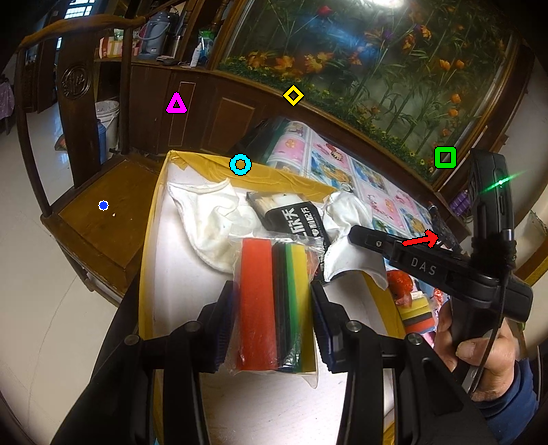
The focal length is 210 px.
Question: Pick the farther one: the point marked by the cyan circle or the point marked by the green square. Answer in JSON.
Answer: {"answer": "point marked by the green square"}

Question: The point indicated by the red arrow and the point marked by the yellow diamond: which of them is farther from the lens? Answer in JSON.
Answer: {"answer": "point marked by the yellow diamond"}

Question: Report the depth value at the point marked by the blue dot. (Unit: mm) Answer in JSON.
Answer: {"answer_mm": 451}

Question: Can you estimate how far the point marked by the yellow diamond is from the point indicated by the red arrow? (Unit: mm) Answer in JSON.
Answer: {"answer_mm": 1101}

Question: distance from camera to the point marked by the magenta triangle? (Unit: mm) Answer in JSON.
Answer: {"answer_mm": 1053}

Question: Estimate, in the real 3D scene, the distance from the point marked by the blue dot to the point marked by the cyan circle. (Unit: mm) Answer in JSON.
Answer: {"answer_mm": 499}

